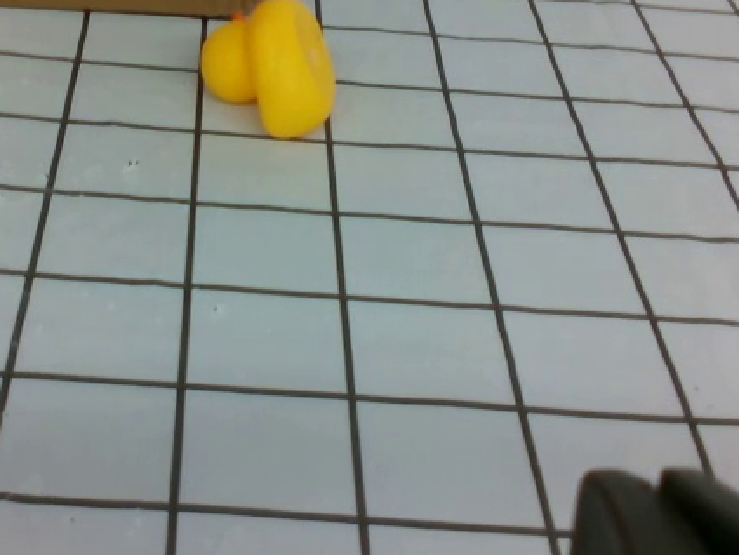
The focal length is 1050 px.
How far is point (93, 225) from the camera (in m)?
0.34
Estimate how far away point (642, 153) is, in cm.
39.7
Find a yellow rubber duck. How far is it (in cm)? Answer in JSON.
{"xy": [266, 58], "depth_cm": 36.6}
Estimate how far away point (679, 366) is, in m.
0.32
